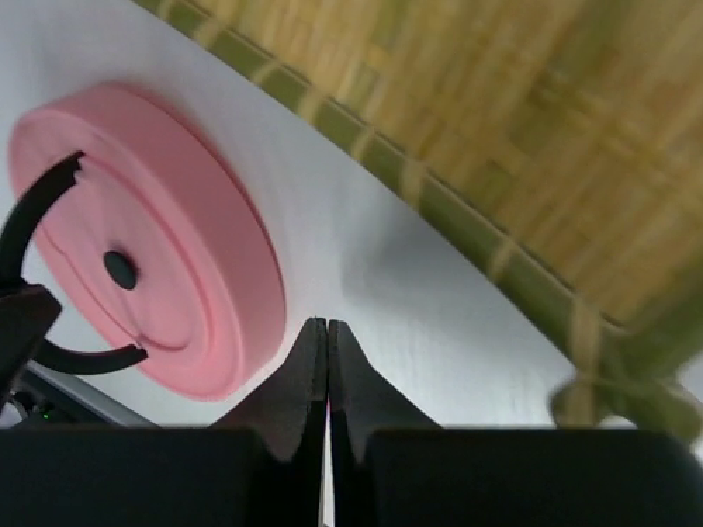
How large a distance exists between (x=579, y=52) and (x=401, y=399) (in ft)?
0.20

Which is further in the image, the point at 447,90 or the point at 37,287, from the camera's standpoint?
the point at 37,287

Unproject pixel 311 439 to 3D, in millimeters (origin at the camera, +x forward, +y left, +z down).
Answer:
(76, 6, 24)

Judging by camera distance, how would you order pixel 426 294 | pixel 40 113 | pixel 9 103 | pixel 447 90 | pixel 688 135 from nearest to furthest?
pixel 688 135 → pixel 447 90 → pixel 426 294 → pixel 40 113 → pixel 9 103

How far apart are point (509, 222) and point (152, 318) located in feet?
0.47

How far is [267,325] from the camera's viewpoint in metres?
0.17

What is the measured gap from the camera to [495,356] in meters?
0.14

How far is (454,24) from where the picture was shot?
97 millimetres

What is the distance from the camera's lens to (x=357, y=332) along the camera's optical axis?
0.544ft

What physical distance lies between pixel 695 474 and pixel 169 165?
0.482 ft

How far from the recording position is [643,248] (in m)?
0.09

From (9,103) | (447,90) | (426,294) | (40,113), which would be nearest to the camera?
(447,90)

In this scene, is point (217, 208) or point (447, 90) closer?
point (447, 90)

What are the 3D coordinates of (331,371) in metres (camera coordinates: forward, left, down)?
(0.107, 0.004, 0.021)

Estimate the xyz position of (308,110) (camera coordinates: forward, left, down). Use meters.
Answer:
(0.122, 0.010, -0.034)

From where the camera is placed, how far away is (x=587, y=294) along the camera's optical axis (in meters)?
0.09

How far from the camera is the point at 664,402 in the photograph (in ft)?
0.28

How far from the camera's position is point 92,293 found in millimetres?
223

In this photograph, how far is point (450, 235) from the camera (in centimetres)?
10.8

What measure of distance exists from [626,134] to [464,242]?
33mm

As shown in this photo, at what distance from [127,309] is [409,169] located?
0.14 m

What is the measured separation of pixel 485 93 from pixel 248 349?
10.9cm

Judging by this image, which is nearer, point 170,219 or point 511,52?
point 511,52
